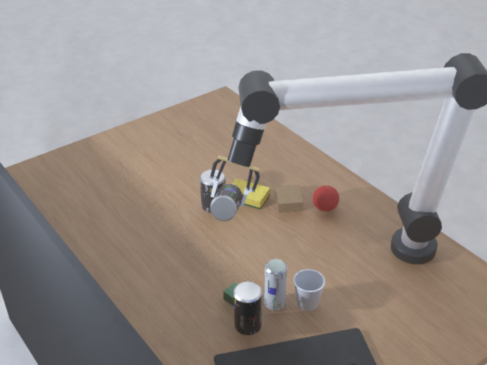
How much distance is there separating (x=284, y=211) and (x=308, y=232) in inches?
4.32

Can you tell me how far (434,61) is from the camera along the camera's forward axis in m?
4.141

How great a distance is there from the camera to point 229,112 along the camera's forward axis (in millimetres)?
2474

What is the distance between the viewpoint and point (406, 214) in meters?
1.802

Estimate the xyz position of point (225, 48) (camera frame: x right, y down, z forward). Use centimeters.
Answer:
(-11.0, -83.0, 430.2)

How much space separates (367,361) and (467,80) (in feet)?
2.190

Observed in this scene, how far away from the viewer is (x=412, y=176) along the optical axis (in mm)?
3232

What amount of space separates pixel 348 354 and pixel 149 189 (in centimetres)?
83.1

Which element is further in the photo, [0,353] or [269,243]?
[0,353]

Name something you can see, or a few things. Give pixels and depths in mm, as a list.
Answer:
- can [247, 308]: 1604 mm

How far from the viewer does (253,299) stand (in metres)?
1.595

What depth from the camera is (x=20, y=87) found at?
3.939 meters

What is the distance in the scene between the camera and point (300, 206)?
6.636ft

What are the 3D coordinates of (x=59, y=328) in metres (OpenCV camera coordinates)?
(-0.479, 0.379, 1.814)

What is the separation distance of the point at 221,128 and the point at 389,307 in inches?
36.95

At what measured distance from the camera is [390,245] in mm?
1902

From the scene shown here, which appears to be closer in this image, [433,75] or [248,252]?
[433,75]

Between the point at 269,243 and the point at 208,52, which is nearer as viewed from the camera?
the point at 269,243
